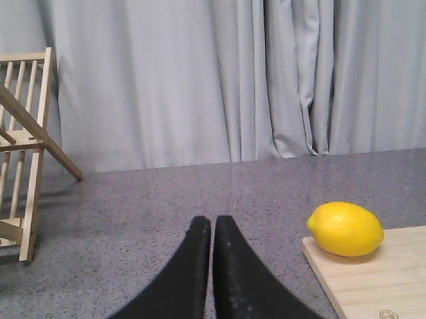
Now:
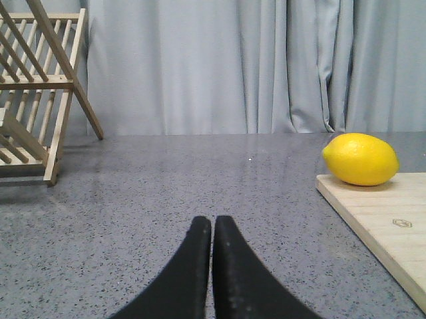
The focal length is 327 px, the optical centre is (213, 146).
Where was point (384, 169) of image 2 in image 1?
[370, 244]
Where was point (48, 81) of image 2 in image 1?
[15, 143]
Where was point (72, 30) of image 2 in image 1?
[39, 69]
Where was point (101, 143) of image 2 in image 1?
[79, 187]
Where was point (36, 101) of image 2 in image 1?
[5, 163]
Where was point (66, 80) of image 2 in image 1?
[36, 141]
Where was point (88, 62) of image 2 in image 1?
[59, 101]
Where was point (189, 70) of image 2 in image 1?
[167, 101]
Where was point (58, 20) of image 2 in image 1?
[22, 61]
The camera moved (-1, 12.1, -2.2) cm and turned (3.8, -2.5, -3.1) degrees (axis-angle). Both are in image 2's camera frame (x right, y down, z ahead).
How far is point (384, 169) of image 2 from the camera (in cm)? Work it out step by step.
In image 1: (370, 244)
Lens distortion: small
Corrected for the turn = (370, 244) rotated by (-3.8, 2.5, 3.1) degrees = (386, 280)
Shift in y = 280 − 169 = 111 px
Pixels from centre = 280 − 146 = 134 px
Depth = (focal length × move down − pixels from centre × move ahead) ÷ shift = (327 × 12.1 − 134 × (-2.2)) ÷ 111 = (3956.7 − (-294.8)) ÷ 111 = 4251.5 ÷ 111 = 38.3 cm
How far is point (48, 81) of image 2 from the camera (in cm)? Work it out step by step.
In image 1: (15, 143)
Lens distortion: small
Corrected for the turn = (15, 143) rotated by (-3.8, 2.5, 3.1) degrees = (34, 154)
Shift in y = 154 − 81 = 73 px
Pixels from centre = 154 − 146 = 8 px
Depth = (focal length × move down − pixels from centre × move ahead) ÷ shift = (327 × 12.1 − 8 × (-2.2)) ÷ 73 = (3956.7 − (-17.6)) ÷ 73 = 3974.3 ÷ 73 = 54.4 cm
